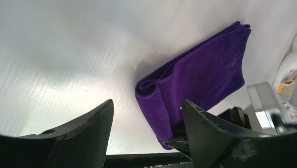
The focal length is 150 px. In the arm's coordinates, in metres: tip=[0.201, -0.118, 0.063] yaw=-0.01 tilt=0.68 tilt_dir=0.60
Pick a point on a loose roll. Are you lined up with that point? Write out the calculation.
Loose roll: at (154, 104)
Where the gripper would land if it went straight down: (123, 80)
Error right in the image: about 0.028 m
Error up in the image: about -0.034 m
Image right, in the arm's axes = (cos(yaw), sin(yaw)) = (cos(-0.01), sin(-0.01)) = (1.000, -0.010)
Image up, in the arm's axes = (-sin(yaw), cos(yaw)) = (0.010, 1.000)
Move = error right * image right + error up * image up = 0.028 * (1.000, -0.010) + (-0.034) * (0.010, 1.000) = (0.028, -0.034) m
Target = tip + move = (0.201, -0.118) + (0.028, -0.034) = (0.229, -0.152) m
Length of the move = sqrt(0.028^2 + (-0.034)^2) = 0.044 m
Lined up (within 0.02 m)? 0.044 >= 0.02, so no
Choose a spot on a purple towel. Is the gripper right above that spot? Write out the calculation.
Purple towel: at (203, 77)
Where the gripper would land if it went straight down: (123, 80)
Error right in the image: about 0.155 m
Error up in the image: about -0.037 m
Image right, in the arm's axes = (cos(yaw), sin(yaw)) = (cos(-0.01), sin(-0.01)) = (1.000, -0.010)
Image up, in the arm's axes = (-sin(yaw), cos(yaw)) = (0.010, 1.000)
Move = error right * image right + error up * image up = 0.155 * (1.000, -0.010) + (-0.037) * (0.010, 1.000) = (0.155, -0.039) m
Target = tip + move = (0.201, -0.118) + (0.155, -0.039) = (0.356, -0.157) m
Length of the move = sqrt(0.155^2 + (-0.039)^2) = 0.160 m
Lined up (within 0.02 m)? 0.160 >= 0.02, so no
